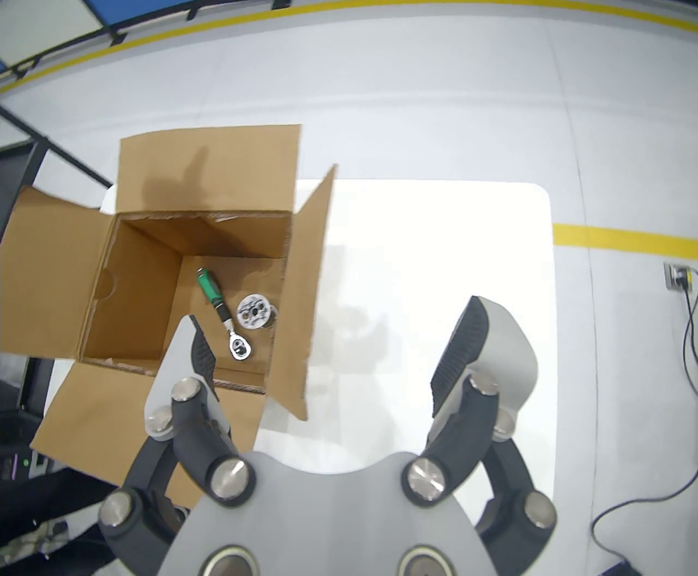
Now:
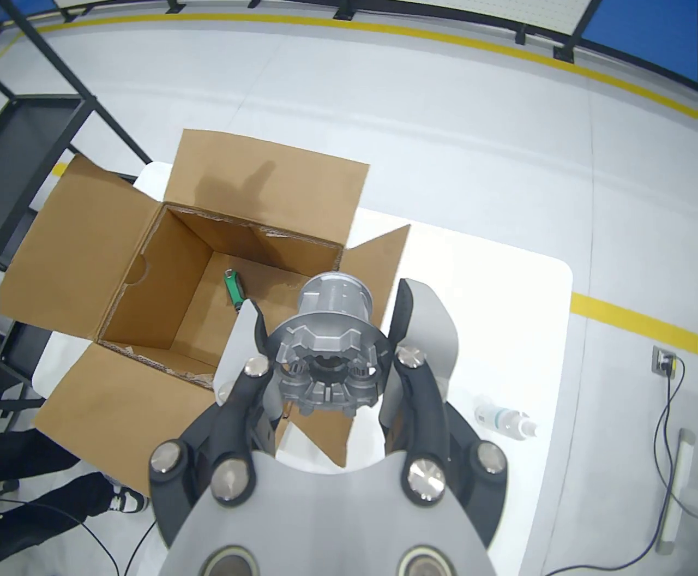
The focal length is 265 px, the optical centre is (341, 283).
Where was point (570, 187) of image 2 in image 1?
[545, 120]
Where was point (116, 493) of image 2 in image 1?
hidden
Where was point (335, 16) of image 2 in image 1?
[272, 7]
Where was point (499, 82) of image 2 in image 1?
[451, 32]
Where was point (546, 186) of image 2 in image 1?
[520, 125]
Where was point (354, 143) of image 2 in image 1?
[318, 127]
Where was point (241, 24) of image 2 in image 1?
[182, 39]
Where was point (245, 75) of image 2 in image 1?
[197, 86]
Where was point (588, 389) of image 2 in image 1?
[603, 319]
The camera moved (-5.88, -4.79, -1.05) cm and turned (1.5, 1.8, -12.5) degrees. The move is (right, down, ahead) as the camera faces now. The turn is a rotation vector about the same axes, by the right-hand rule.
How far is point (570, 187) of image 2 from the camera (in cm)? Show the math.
In image 1: (545, 120)
Lens distortion: too large to triangulate
Depth ≈ 126.7 cm
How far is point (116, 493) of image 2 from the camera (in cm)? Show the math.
In image 1: hidden, so can't triangulate
Depth ≈ 92.5 cm
